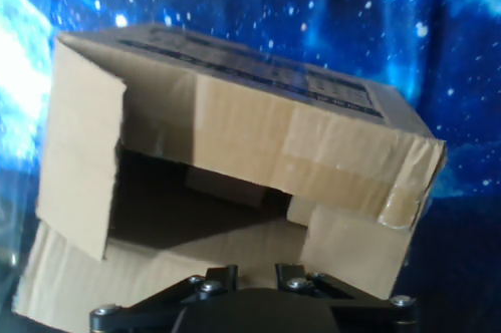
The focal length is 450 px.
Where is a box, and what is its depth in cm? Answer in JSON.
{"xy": [170, 95], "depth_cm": 23.7}
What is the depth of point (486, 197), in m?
0.39
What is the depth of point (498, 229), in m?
0.40
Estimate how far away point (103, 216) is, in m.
0.23
